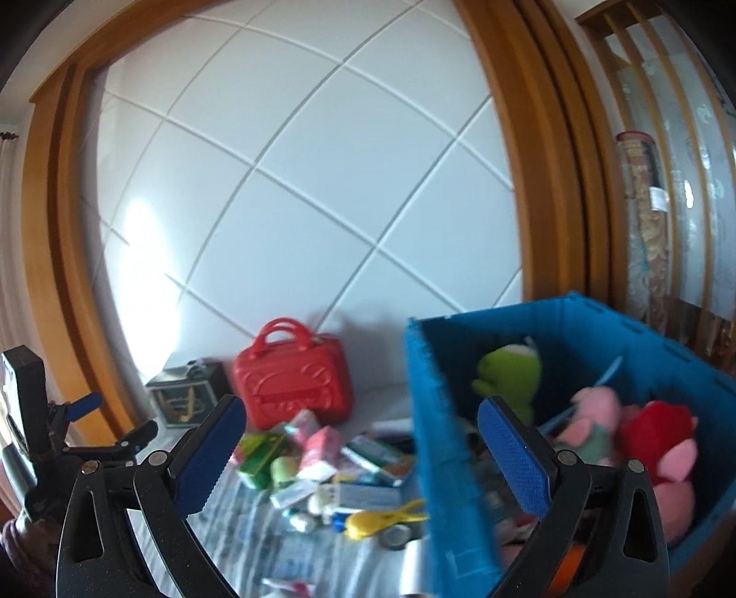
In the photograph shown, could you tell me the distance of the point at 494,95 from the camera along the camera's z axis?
59.1cm

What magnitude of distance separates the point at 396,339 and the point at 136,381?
994 millimetres

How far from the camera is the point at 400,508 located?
416 millimetres

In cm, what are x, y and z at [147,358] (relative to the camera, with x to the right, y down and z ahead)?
(-77.9, 16.1, 80.1)

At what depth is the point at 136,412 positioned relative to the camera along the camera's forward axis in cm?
80.4

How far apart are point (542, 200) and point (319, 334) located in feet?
2.440

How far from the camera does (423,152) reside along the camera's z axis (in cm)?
69.9

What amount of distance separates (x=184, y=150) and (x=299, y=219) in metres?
0.455

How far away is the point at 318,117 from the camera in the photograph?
0.654m

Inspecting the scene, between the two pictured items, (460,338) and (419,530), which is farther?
(460,338)

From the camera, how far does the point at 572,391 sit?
49.6 centimetres

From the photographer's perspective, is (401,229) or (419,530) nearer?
(419,530)

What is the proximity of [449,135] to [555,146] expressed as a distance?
0.322 meters

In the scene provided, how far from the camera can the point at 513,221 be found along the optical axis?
0.741 meters

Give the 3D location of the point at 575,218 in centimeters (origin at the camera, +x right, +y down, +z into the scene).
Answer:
(62.2, -27.9, 62.5)

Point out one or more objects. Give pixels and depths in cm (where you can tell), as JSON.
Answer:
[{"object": "yellow clip", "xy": [382, 522], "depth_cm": 38.4}, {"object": "red plush", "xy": [653, 434]}, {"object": "green frog plush", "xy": [509, 374], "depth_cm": 46.5}, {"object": "pink pig plush", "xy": [593, 420], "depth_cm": 24.2}, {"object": "blue crate", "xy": [433, 413]}]

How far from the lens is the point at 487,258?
779 millimetres

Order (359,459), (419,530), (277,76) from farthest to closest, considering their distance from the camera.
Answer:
(277,76)
(359,459)
(419,530)
